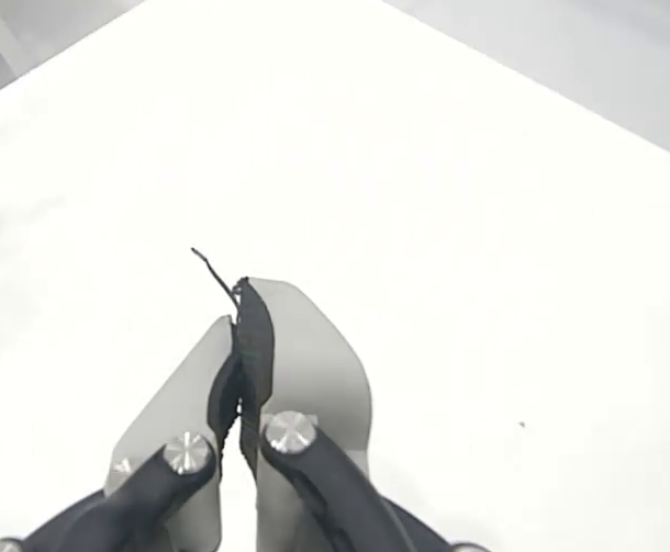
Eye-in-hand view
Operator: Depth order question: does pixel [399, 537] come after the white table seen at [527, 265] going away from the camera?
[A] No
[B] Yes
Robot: [A] No
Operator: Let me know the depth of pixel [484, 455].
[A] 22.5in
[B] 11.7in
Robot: [B] 11.7in
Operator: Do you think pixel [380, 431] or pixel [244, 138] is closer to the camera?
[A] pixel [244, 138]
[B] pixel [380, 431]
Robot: [B] pixel [380, 431]
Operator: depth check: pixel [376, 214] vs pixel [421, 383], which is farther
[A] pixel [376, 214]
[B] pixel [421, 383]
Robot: [A] pixel [376, 214]
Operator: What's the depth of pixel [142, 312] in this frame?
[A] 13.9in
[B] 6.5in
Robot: [A] 13.9in
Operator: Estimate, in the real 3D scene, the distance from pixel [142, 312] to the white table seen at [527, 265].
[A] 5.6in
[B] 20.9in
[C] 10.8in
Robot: [C] 10.8in
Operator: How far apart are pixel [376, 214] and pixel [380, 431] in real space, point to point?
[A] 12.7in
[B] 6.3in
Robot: [B] 6.3in
